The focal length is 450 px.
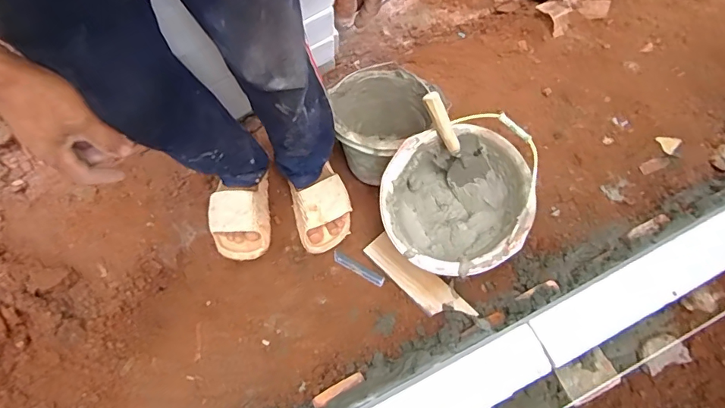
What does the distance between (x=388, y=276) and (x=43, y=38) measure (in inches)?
28.16

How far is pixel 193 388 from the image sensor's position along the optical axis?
0.911 meters

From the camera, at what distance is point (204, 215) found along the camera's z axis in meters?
1.019

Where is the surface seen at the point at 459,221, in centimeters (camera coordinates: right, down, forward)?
(20.7, 3.7, 96.5)

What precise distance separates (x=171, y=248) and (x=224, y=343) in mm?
232

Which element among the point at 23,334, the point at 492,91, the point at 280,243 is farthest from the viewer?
the point at 492,91

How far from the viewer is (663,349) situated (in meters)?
0.902

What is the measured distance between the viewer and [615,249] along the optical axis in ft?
3.123

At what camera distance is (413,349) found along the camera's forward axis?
91.7cm

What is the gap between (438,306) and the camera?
37.38 inches

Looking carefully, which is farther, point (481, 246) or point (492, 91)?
point (492, 91)

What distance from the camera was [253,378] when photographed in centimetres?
93.9

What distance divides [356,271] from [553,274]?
425 mm

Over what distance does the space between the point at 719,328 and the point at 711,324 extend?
0.65 inches

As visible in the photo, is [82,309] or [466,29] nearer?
[82,309]

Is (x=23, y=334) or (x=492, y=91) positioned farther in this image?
(x=492, y=91)

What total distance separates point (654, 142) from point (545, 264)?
0.424 metres

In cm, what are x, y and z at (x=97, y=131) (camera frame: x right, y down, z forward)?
(-27.2, -7.4, 46.3)

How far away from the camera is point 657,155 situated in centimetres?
107.9

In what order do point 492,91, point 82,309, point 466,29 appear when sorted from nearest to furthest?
point 82,309
point 492,91
point 466,29

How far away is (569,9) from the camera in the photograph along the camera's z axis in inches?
49.43

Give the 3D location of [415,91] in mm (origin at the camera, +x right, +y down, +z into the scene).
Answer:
(124, -260, 1042)

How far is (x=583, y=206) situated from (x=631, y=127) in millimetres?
243
